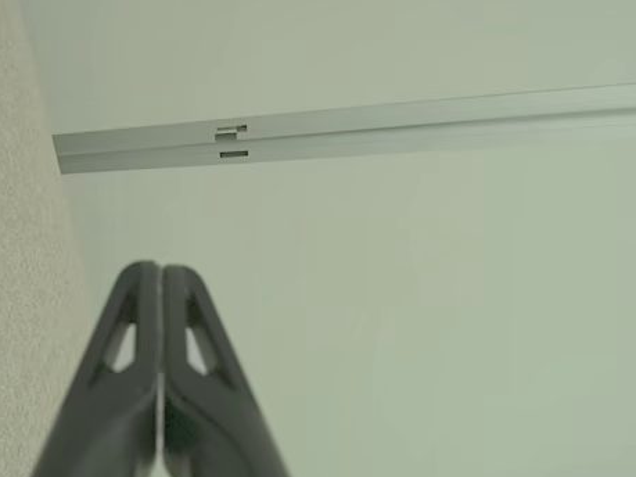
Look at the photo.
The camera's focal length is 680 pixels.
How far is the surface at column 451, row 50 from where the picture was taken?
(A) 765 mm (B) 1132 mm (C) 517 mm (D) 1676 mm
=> (A) 765 mm
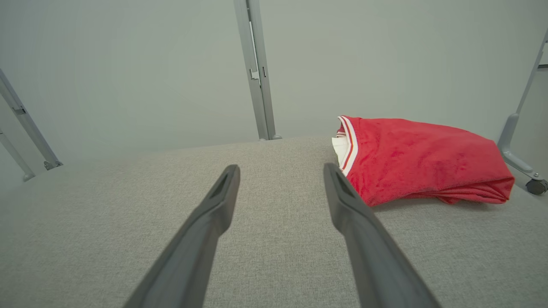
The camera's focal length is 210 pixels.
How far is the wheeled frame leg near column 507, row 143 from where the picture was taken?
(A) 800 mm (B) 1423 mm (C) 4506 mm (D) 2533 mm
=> (A) 800 mm
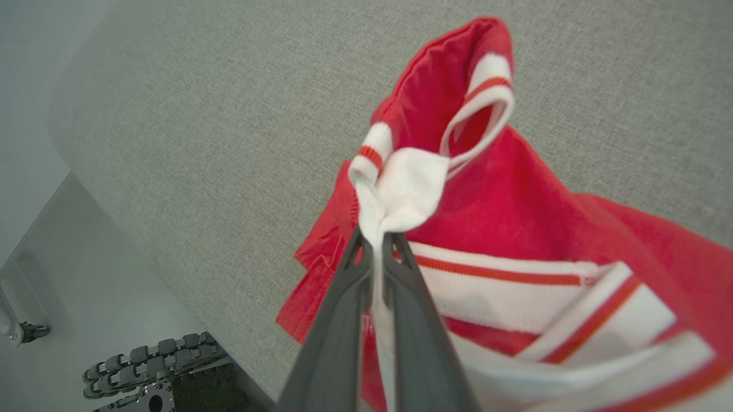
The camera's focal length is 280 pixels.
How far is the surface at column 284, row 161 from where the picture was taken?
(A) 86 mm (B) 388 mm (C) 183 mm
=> (C) 183 mm
